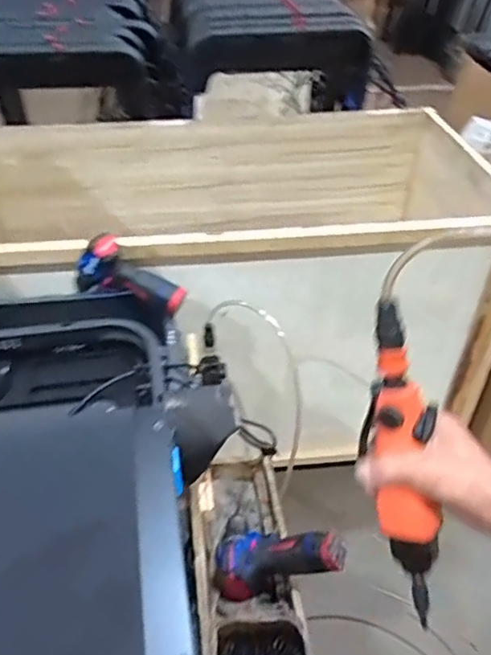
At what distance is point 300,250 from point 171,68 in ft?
2.501

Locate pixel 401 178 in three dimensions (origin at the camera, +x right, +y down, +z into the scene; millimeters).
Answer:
(432, -414, 1635)

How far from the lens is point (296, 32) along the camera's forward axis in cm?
142.0

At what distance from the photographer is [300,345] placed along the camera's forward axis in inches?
52.02

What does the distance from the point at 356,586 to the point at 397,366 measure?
42.84 inches

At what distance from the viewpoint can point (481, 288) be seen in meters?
1.313

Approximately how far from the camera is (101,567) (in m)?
0.692

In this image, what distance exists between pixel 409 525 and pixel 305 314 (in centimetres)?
77.0

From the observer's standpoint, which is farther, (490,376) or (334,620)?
(490,376)

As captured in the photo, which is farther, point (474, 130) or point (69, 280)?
point (474, 130)

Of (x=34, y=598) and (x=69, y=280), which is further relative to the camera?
(x=69, y=280)

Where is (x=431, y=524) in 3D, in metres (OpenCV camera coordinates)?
(0.159, 0.168, 0.499)

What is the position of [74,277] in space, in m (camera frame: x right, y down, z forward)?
(-0.322, -0.094, 1.095)

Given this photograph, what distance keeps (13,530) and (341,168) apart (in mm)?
1333

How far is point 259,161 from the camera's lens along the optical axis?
5.471 ft

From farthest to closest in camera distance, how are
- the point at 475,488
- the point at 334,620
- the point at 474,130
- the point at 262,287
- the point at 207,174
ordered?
the point at 207,174, the point at 474,130, the point at 334,620, the point at 262,287, the point at 475,488

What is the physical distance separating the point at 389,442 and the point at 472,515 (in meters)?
0.084

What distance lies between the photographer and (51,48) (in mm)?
1358

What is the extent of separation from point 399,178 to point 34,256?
1035 mm

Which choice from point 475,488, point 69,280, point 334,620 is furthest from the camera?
point 334,620

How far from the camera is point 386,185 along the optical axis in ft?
5.509

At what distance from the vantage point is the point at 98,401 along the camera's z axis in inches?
29.29

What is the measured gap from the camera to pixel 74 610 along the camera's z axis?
673 millimetres
